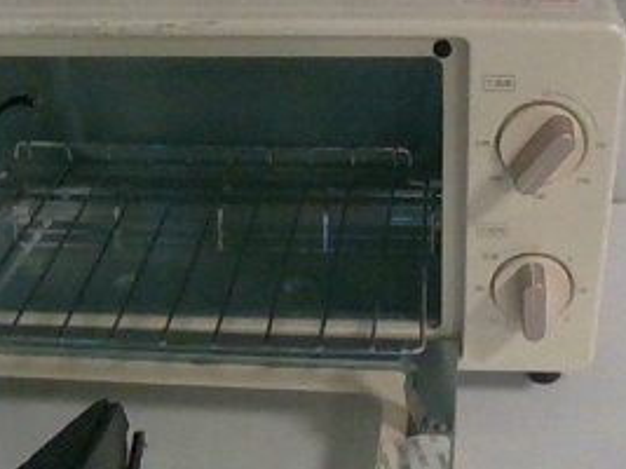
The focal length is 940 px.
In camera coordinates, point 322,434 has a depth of 457 millimeters.
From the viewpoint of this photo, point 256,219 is 555 millimeters away.
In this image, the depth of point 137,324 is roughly 464 millimeters.
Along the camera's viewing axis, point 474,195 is 393 millimeters out.
